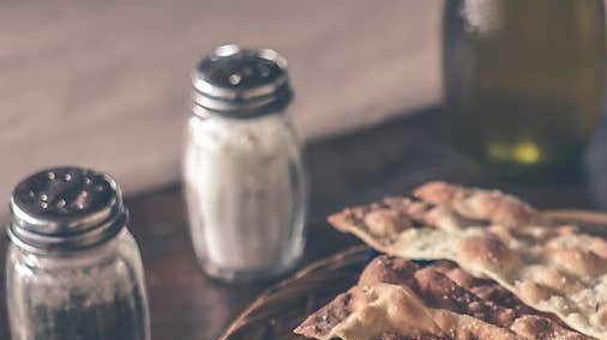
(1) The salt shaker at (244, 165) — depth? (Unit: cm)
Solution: Approx. 74.8 cm.
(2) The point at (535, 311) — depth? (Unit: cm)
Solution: Approx. 66.8 cm.
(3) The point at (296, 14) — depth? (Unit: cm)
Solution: Approx. 95.5 cm.
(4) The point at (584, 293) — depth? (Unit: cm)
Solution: Approx. 66.3 cm.
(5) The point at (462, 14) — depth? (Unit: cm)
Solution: Approx. 80.5 cm.
